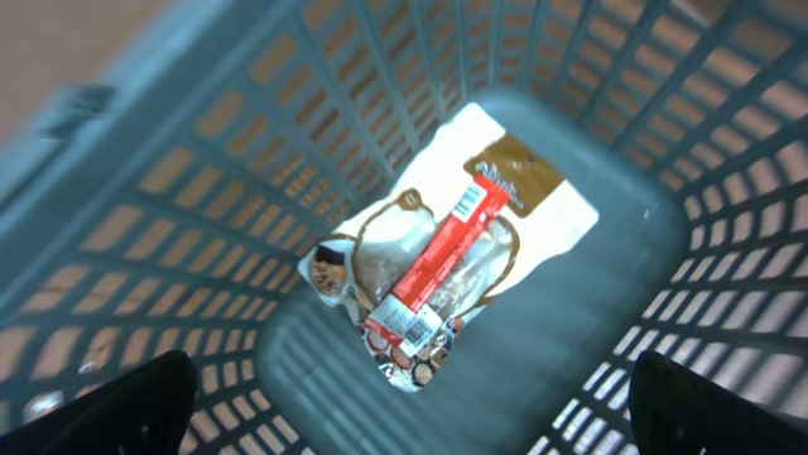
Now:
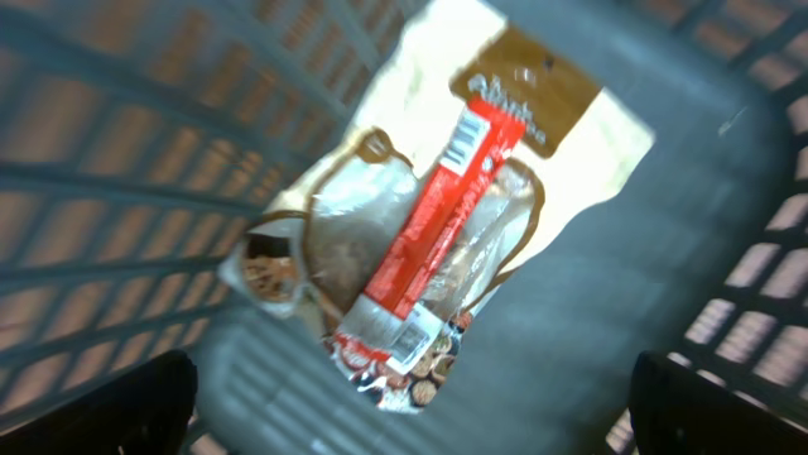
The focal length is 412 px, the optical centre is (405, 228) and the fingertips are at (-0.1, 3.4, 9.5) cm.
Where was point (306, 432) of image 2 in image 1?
[330, 403]
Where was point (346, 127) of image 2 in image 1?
[393, 185]
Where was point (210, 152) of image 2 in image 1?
[313, 183]
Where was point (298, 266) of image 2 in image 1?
[348, 271]
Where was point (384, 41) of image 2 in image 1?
[424, 134]
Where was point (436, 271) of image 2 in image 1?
[442, 284]
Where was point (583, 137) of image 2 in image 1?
[550, 208]
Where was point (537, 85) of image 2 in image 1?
[521, 172]
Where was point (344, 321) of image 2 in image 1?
[374, 310]
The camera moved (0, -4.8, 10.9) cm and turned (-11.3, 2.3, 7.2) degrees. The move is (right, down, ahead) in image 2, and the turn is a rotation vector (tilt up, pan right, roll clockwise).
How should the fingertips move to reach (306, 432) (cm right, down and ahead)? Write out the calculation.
Same point in image 1: (330, 403)
Lens distortion: small
Corrected for the turn = (330, 403) rotated by (11.3, -2.3, -7.2) degrees = (334, 323)
Shift in y = 323 - 432 = -109 px
Pixels from centre = 323 - 228 = 95 px
Depth = (focal length * move down - pixels from centre * move ahead) / shift = (412 * (-4.8) - 95 * 10.9) / (-109) = (-1977.6 - 1035.5) / (-109) = -3013.1 / (-109) = 27.6 cm
Right of the camera ≈ -6.7 cm
Down from the camera ≈ 13.8 cm
From the fingertips = (right, down, depth) - fingertips = (-6.7, 13.8, 27.6) - (-0.1, 3.4, 9.5) = (-6.6, 10.4, 18.1) cm
Is that point where the fingertips would close? no
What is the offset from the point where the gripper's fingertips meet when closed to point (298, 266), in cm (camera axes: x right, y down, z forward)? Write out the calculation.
Same point in image 1: (348, 271)
Lens distortion: small
Corrected for the turn = (348, 271) rotated by (11.3, -2.3, -7.2) degrees = (332, 198)
Shift in y = 198 - 266 = -68 px
Pixels from centre = 198 - 228 = -30 px
Depth = (focal length * move down - pixels from centre * move ahead) / shift = (412 * (-4.8) - (-30) * 10.9) / (-68) = (-1977.6 - (-327)) / (-68) = -1650.6 / (-68) = 24.3 cm
Right of the camera = (x - centre x) * depth / focal length = (298 - 405) * 24.3 / 412 = -6.3 cm
Down from the camera = (y - centre y) * depth / focal length = (266 - 228) * 24.3 / 412 = 2.2 cm
From the fingertips = (right, down, depth) - fingertips = (-6.3, 2.2, 24.3) - (-0.1, 3.4, 9.5) = (-6.2, -1.2, 14.8) cm
Is that point where the fingertips would close? no
